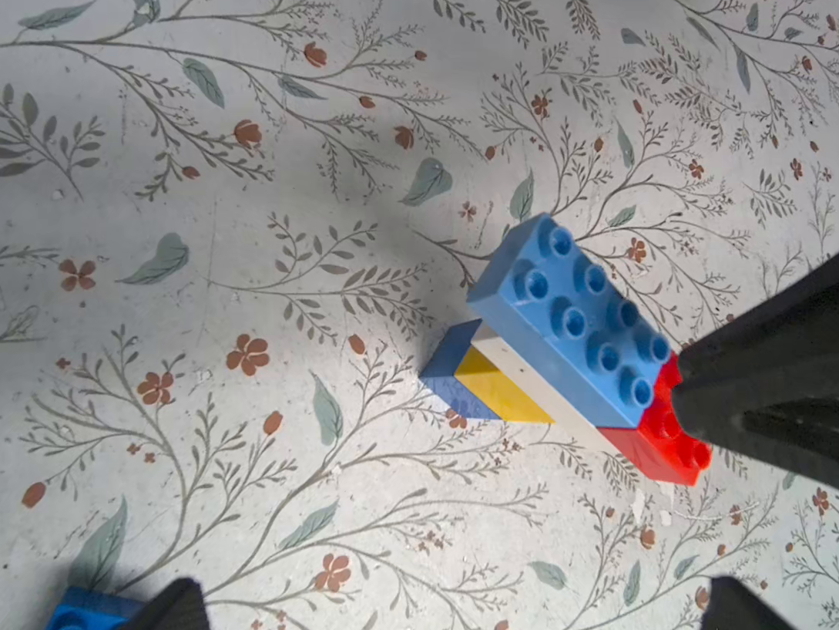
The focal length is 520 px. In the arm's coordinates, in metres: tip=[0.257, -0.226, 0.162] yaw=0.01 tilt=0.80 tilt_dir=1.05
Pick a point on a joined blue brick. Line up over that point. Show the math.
Joined blue brick: at (438, 375)
Going straight down, the gripper lands at: (290, 500)
Error right in the picture ≈ 0.060 m
Error up in the picture ≈ 0.050 m
Picture right, in the arm's axes = (cos(yaw), sin(yaw)) = (cos(0.01), sin(0.01)) = (1.000, 0.010)
Picture up, in the arm's axes = (-sin(yaw), cos(yaw)) = (-0.010, 1.000)
Move = error right × picture right + error up × picture up = 0.060 × (1.000, 0.010) + 0.050 × (-0.010, 1.000) = (0.059, 0.051) m
Goal = tip + move = (0.257, -0.226) + (0.059, 0.051) = (0.316, -0.175) m
Distance to move = √(0.059² + 0.051²) = 0.078 m
Lined up already (within 0.02 m)? 0.078 ≥ 0.02, so no
